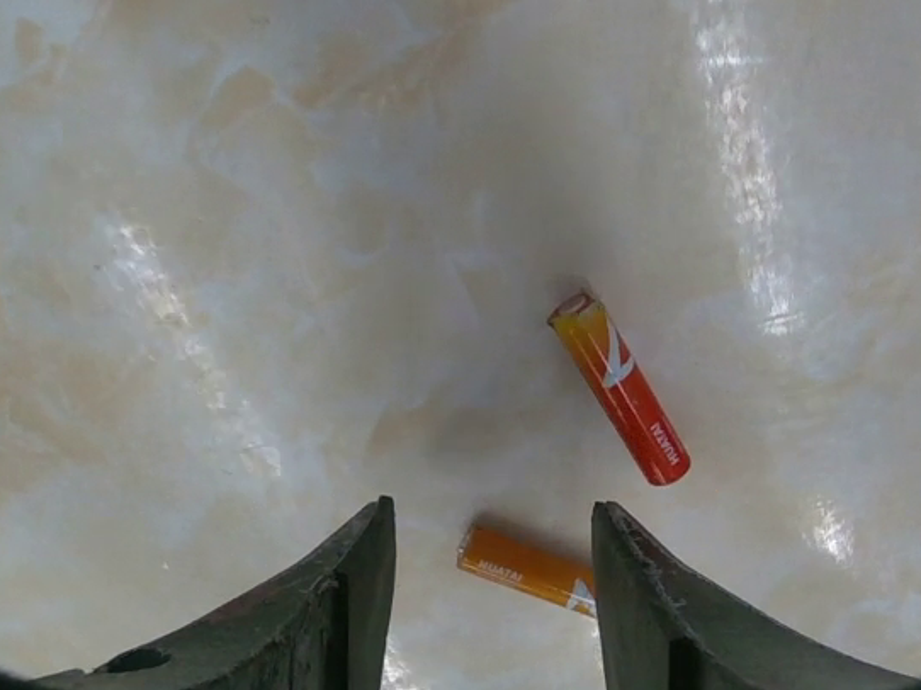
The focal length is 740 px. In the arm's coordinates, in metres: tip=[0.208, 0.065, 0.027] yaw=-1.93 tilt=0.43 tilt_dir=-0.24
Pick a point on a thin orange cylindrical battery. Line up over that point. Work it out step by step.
Thin orange cylindrical battery: pixel (583, 323)
Going straight down, the gripper lands at: (497, 473)
Offset right in the picture ≈ 0.017 m
Offset up in the picture ≈ 0.038 m
Picture right, in the arm's axes = (cos(yaw), sin(yaw)) = (cos(-1.93), sin(-1.93)) = (-0.352, -0.936)
Picture up, in the arm's axes = (-sin(yaw), cos(yaw)) = (0.936, -0.352)
Move = offset right × picture right + offset up × picture up = 0.017 × (-0.352, -0.936) + 0.038 × (0.936, -0.352) = (0.030, -0.029) m
New position = tip + move = (0.208, 0.065) + (0.030, -0.029) = (0.238, 0.036) m
Distance to move = √(0.030² + (-0.029)²) = 0.042 m
Already lined up (within 0.02 m)? 0.042 ≥ 0.02, so no
